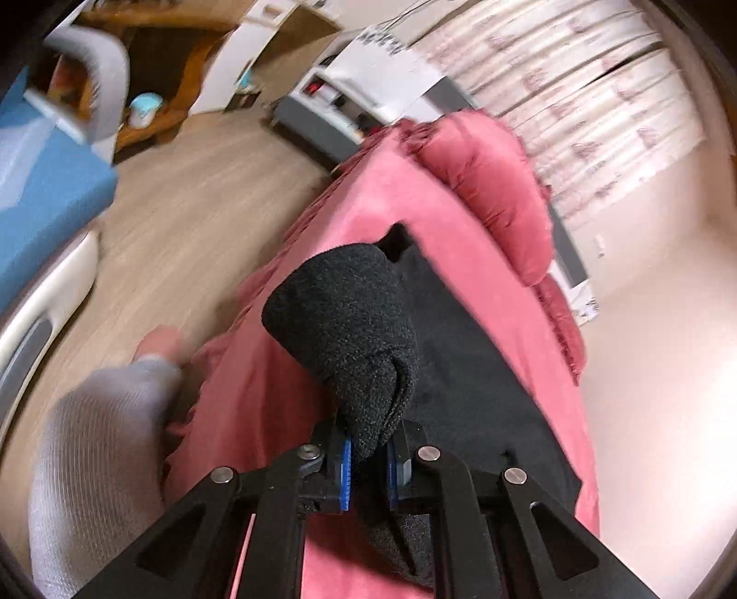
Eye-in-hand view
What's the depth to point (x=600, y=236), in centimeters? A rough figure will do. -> It's about 168 cm away.
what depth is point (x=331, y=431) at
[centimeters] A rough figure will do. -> 9 cm.
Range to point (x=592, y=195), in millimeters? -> 1402 mm from the camera.
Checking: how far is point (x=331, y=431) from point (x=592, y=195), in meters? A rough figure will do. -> approx 2.31 m
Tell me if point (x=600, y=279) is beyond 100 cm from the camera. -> yes
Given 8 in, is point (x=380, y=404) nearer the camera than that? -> yes
